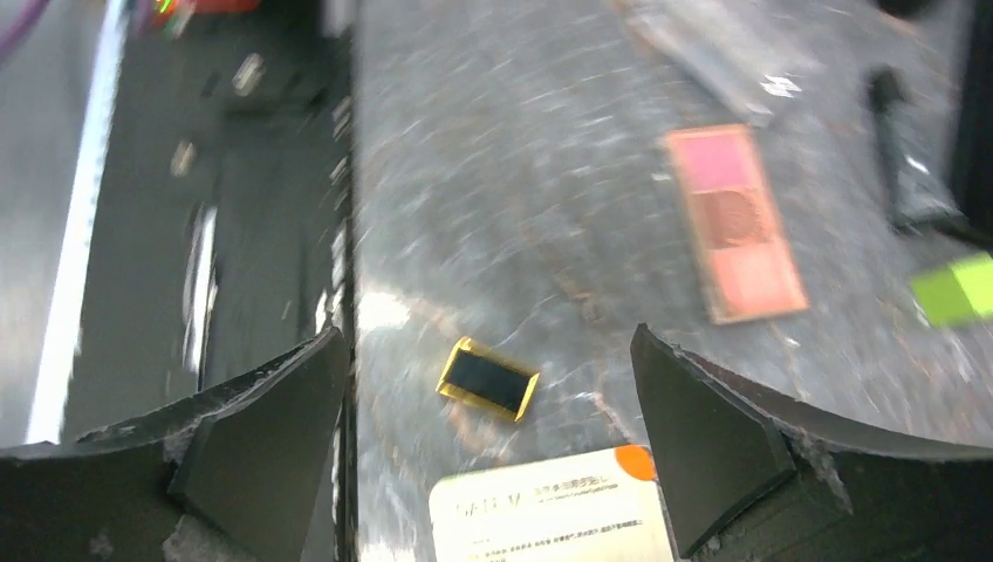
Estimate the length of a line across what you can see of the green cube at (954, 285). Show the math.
Real size ~ 2.9 cm
Edges: (950, 264), (963, 323)
Apparent size = sqrt((963 - 950)**2 + (323 - 264)**2) = 60 px
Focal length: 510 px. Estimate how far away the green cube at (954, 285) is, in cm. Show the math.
Depth = focal length * real size / apparent size = 510 * 2.9 / 60 = 24.6 cm
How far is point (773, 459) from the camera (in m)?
0.07
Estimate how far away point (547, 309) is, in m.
0.24
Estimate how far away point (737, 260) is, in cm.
25.4
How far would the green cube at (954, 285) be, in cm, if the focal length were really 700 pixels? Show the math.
Depth = focal length * real size / apparent size = 700 * 2.9 / 60 = 33.8 cm
